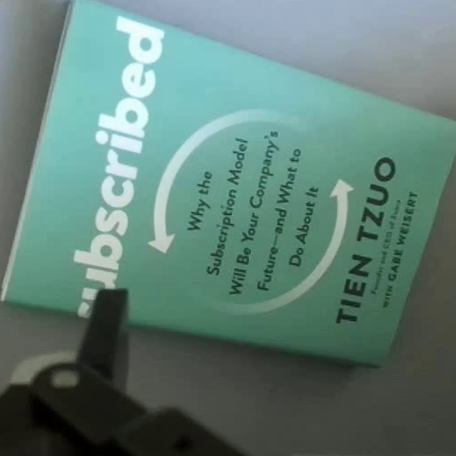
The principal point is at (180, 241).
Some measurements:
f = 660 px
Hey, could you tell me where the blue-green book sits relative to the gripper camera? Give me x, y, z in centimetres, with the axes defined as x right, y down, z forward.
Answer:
(2.8, -3.0, 36.5)
